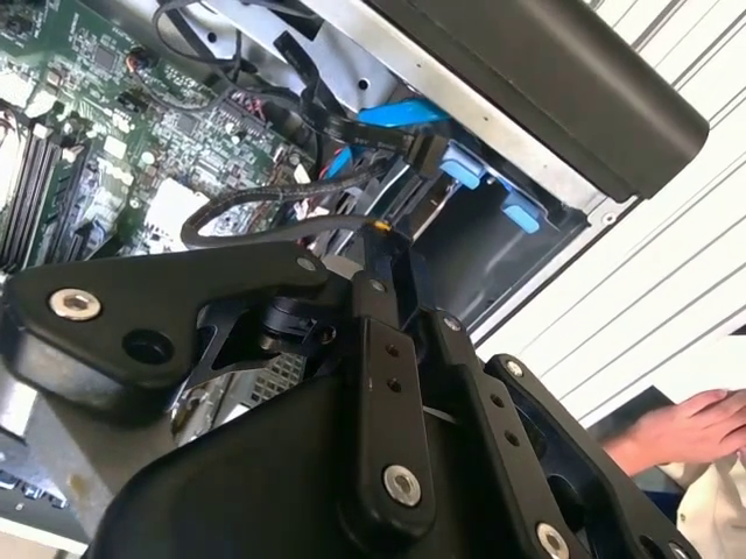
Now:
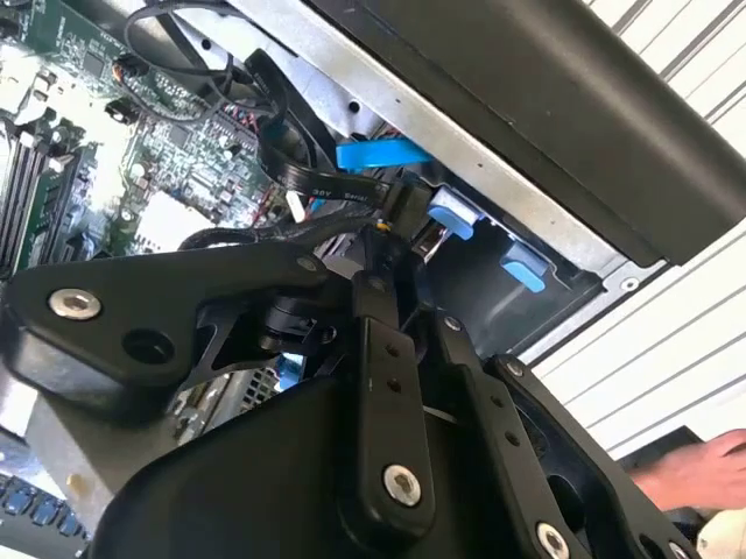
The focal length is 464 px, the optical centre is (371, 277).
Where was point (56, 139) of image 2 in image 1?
[67, 130]
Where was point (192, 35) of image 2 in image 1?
[199, 29]
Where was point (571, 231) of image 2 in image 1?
[560, 173]
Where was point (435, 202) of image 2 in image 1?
[446, 157]
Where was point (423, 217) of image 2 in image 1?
[437, 170]
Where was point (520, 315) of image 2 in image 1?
[516, 259]
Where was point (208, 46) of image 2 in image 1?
[213, 39]
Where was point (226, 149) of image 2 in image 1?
[233, 135]
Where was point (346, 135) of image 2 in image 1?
[355, 110]
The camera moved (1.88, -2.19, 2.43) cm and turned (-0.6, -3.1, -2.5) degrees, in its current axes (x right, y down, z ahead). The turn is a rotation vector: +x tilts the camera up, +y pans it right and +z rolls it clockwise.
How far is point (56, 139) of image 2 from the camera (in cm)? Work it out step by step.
In image 1: (67, 130)
Lens distortion: small
With the camera's turn undone = (67, 130) rotated by (0.6, 3.1, 2.5) degrees = (107, 117)
Parallax in x = 107 − 56 = 51 px
Pixels from centre = 107 − 371 = -264 px
Depth = (focal length × move right − pixels from centre × move ahead) ÷ parallax = (464 × 1.88 − (-264) × 2.43) ÷ 51 = (872.32 − (-641.52)) ÷ 51 = 1513.84 ÷ 51 = 29.7 cm
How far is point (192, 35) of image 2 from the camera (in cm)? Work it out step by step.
In image 1: (199, 29)
Lens distortion: small
With the camera's turn undone = (199, 29) rotated by (0.6, 3.1, 2.5) degrees = (237, 21)
Parallax in x = 237 − 192 = 45 px
Pixels from centre = 237 − 371 = -134 px
Depth = (focal length × move right − pixels from centre × move ahead) ÷ parallax = (464 × 1.88 − (-134) × 2.43) ÷ 45 = (872.32 − (-325.62)) ÷ 45 = 1197.94 ÷ 45 = 26.6 cm
